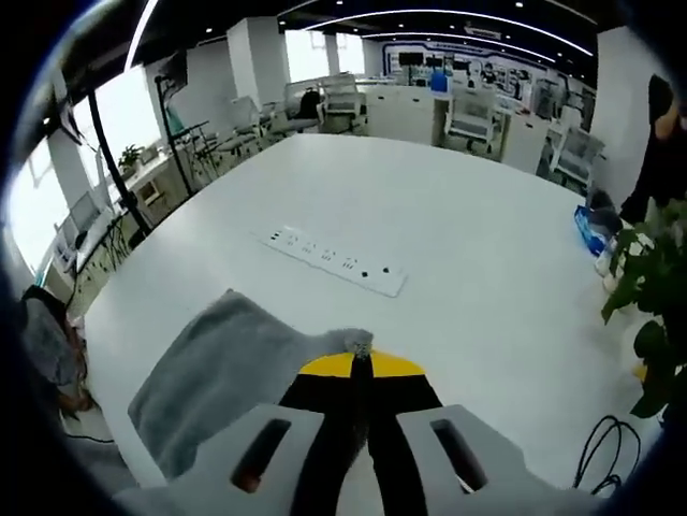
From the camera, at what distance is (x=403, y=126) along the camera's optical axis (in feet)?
7.756

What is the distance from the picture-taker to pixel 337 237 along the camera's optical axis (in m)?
0.420

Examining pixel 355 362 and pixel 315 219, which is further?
pixel 315 219

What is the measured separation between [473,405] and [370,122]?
298.4 centimetres

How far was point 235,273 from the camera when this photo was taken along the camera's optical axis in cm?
37.6

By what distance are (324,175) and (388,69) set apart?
6760mm

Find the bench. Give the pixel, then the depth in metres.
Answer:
(451,237), 0.395 metres

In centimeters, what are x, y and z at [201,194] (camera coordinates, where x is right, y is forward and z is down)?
(-54.6, 65.3, -20.2)

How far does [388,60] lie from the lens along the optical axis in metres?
4.765

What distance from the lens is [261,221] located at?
0.481 m

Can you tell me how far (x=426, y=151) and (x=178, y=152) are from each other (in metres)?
2.144

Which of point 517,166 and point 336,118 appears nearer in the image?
point 517,166

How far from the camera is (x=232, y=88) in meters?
3.352

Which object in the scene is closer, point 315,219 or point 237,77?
point 315,219

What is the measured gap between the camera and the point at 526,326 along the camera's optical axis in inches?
9.89

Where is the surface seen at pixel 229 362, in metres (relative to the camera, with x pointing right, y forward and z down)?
(-0.180, 0.259, 0.160)

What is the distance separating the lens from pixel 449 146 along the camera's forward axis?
2.487 m

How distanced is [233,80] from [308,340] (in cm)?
542.7

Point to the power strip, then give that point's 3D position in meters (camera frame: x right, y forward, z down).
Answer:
[337, 259], at (-0.029, 0.381, 0.014)
